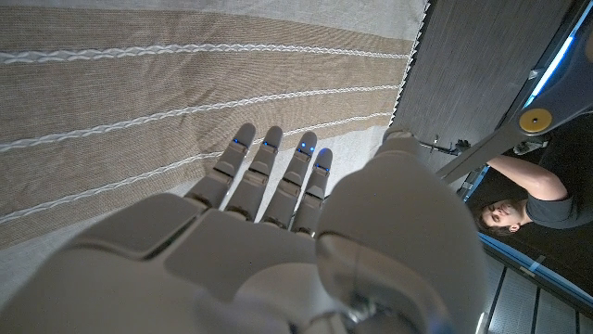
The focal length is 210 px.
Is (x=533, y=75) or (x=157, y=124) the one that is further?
(x=533, y=75)

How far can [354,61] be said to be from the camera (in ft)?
2.28

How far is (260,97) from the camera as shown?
0.53m

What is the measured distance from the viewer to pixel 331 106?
717mm

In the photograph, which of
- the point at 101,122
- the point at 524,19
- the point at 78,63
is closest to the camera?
the point at 78,63

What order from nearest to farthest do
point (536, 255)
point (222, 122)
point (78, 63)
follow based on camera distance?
1. point (78, 63)
2. point (222, 122)
3. point (536, 255)

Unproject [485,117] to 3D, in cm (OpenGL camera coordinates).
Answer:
(142.0, 40.2, -157.4)

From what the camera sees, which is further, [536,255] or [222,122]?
[536,255]

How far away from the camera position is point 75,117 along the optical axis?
1.124 feet

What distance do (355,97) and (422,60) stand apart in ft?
4.30

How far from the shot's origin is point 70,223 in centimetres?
40.3

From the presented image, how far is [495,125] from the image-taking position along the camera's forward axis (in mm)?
1561

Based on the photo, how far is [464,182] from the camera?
1779mm

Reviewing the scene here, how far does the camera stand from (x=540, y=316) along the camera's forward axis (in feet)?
5.40

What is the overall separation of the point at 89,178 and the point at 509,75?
2.20 metres

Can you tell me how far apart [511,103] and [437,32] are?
70.6 centimetres

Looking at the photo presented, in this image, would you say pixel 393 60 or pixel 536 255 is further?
pixel 536 255

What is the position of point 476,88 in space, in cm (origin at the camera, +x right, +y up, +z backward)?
(131.9, 59.1, -153.9)

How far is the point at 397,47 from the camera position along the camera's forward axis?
0.82 m

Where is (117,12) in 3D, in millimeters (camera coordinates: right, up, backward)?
(-286, 233, -322)

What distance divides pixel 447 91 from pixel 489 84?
0.827ft

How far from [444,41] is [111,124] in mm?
2012

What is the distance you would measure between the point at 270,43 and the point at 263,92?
4.08 inches
